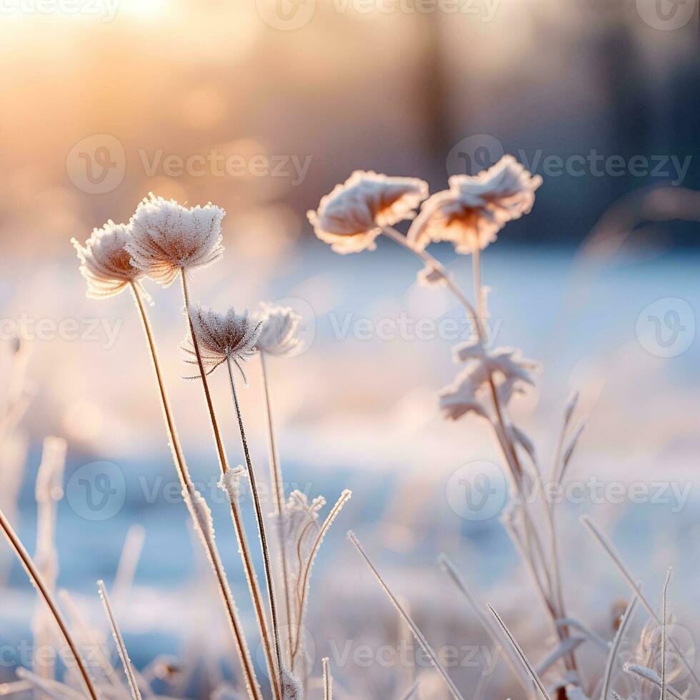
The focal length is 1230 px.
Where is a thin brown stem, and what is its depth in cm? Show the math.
Pixel: (261, 523)
Edge pixels: (229, 358), (281, 683)
Size in pixels = sqrt((281 - 229)**2 + (683 - 358)**2) = 329 px
Physical size ~ 10.0 cm
Distance = focal length * physical size / size in pixels = 1230 * 10.0 / 329 = 37.4 cm
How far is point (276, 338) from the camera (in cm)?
42.0
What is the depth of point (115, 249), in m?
0.394
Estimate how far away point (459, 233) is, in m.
0.512
